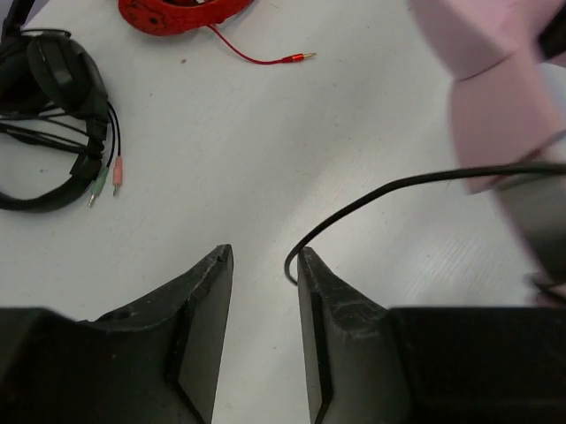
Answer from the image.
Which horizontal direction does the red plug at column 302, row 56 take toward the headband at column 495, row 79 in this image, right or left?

Right

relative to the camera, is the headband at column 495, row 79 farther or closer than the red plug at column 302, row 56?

Closer

